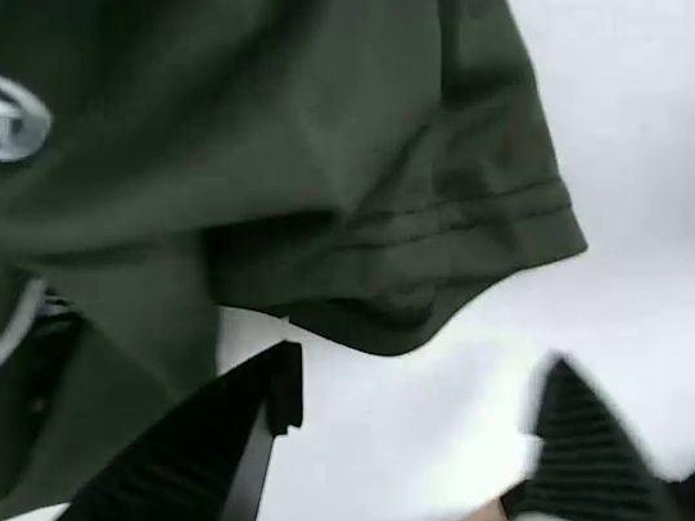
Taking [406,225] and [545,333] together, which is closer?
[406,225]

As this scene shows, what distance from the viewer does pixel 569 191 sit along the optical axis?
0.484ft

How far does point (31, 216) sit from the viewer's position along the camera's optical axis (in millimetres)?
92

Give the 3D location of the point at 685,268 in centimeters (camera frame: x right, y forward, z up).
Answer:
(9.3, 16.3, -0.2)

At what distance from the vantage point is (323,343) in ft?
0.539

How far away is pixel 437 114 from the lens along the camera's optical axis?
125 millimetres

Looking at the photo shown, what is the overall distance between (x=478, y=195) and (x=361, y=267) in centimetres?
3.2

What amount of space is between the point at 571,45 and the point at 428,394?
103 mm

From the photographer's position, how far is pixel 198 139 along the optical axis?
91 mm

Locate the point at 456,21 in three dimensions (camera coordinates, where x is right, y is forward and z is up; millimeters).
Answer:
(21, 113, 45)

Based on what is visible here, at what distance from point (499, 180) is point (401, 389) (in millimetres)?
73

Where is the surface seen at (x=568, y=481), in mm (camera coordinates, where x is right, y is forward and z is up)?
(33, 86, -33)

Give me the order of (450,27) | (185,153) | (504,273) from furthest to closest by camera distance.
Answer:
(504,273) → (450,27) → (185,153)

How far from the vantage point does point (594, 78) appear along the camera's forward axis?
0.440 ft

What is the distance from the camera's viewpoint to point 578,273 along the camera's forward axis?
16.1cm

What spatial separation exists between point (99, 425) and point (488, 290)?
11.0cm

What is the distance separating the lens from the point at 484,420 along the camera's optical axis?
18.7 cm

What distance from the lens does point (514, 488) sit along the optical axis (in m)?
0.207

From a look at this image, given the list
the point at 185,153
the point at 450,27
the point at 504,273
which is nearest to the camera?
the point at 185,153

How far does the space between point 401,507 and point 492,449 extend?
1.58 inches

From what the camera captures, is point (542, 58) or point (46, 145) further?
point (542, 58)

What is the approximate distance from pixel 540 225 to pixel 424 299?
33 millimetres

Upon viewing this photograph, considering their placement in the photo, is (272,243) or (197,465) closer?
(197,465)
